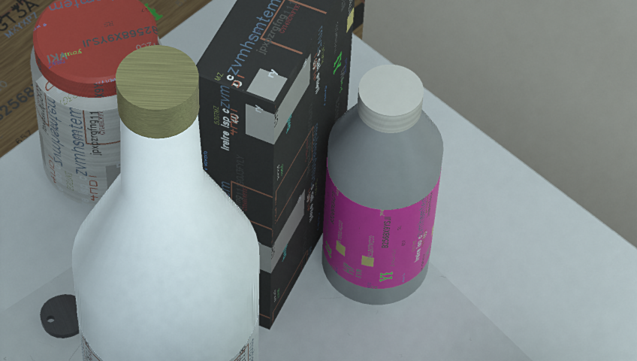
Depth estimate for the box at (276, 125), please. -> 92.8 centimeters
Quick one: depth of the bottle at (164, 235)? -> 81.6 centimeters
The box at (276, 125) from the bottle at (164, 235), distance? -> 12.7 centimeters
